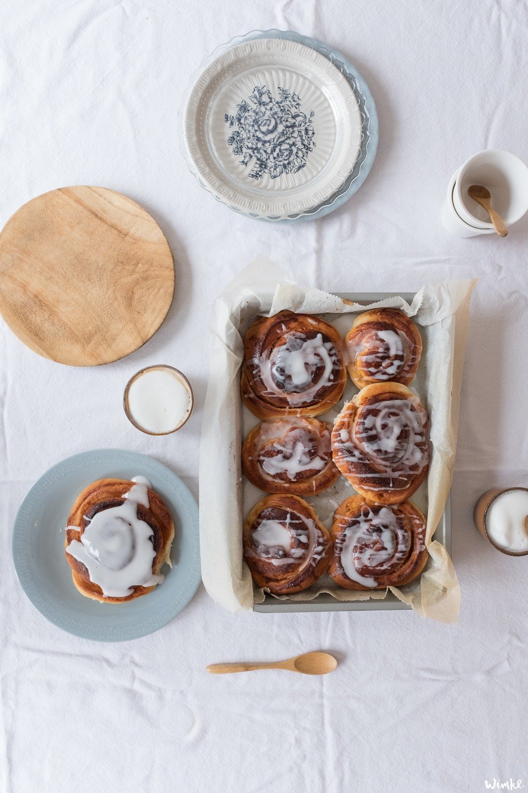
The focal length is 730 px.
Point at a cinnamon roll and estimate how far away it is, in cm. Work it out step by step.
Position in the image: (118, 540)
Edge pixels: (107, 602), (135, 476)
Size in pixels = sqrt((135 - 107)^2 + (602 - 476)^2) = 129 px
Actual size: about 13.0 cm
Depth = focal length * actual size / size in pixels = 730 * 13.0 / 129 = 73.6 cm
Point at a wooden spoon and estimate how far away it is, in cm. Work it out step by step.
Position in the image: (291, 665)
Edge pixels: (207, 668), (335, 662)
Size in pixels = sqrt((335 - 207)^2 + (668 - 662)^2) = 128 px
Actual size: about 13.8 cm
Depth = focal length * actual size / size in pixels = 730 * 13.8 / 128 = 78.7 cm
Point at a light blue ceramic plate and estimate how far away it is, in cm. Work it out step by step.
Position in the image: (57, 571)
Edge pixels: (36, 482), (169, 620)
Size in pixels = sqrt((169 - 36)^2 + (620 - 482)^2) = 192 px
Actual size: about 20.1 cm
Depth = focal length * actual size / size in pixels = 730 * 20.1 / 192 = 76.4 cm
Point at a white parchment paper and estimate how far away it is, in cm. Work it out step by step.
Position in the image: (237, 420)
Edge pixels: (250, 607), (355, 303)
Size in pixels = sqrt((355 - 250)^2 + (607 - 303)^2) = 322 px
Actual size: about 31.8 cm
Depth = focal length * actual size / size in pixels = 730 * 31.8 / 322 = 72.1 cm
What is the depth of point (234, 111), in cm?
76.8
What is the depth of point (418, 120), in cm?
78.3
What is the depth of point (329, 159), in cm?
77.1
